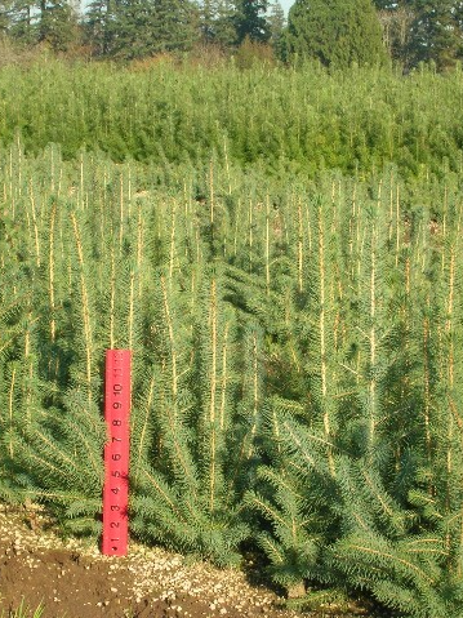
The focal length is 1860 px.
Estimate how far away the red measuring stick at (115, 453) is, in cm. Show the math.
Opposite edges: (119, 349), (115, 555)
Actual size ≈ 30.7 cm
Apparent size = √((119 − 115)² + (555 − 349)²) = 206 px
Depth = focal length × actual size ÷ apparent size = 1860 × 30.7 ÷ 206 = 277.2 cm
